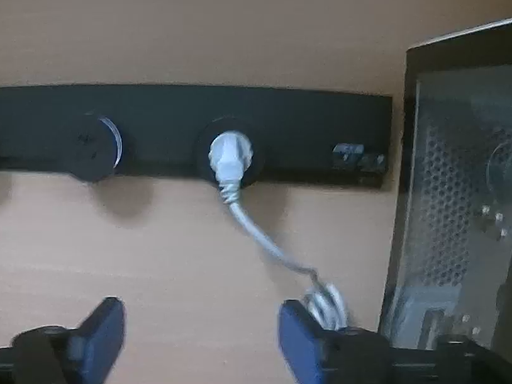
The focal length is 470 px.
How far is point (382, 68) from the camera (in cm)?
38.4
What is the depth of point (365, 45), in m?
0.383
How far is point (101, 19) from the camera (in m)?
0.404
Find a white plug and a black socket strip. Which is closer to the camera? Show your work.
White plug: pixel (229, 157), depth: about 35.4 cm
Black socket strip: pixel (143, 116), depth: about 40.2 cm
Depths: 35.4 < 40.2
Closer: white plug
